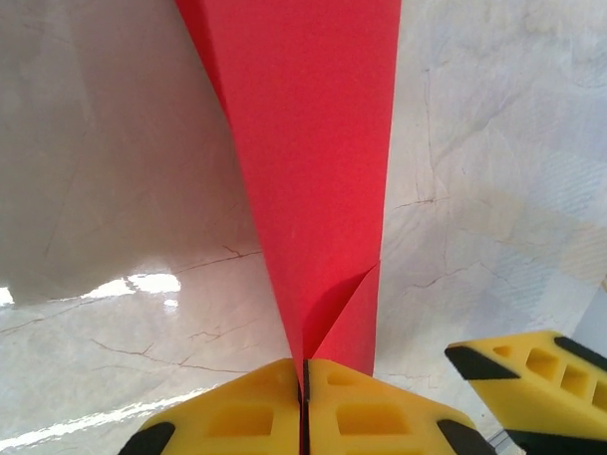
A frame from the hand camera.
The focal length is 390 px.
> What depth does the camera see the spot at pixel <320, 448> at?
About 5.5 cm.
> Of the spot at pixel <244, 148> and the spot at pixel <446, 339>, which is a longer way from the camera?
The spot at pixel <446, 339>.
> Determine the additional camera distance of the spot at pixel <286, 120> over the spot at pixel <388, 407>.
About 3.9 cm.
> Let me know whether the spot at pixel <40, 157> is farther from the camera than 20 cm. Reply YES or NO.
NO.
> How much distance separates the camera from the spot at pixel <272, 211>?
About 11.4 cm.
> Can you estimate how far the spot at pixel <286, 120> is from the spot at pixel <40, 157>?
About 5.8 cm.
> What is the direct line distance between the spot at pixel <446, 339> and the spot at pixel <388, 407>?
About 20.4 cm.
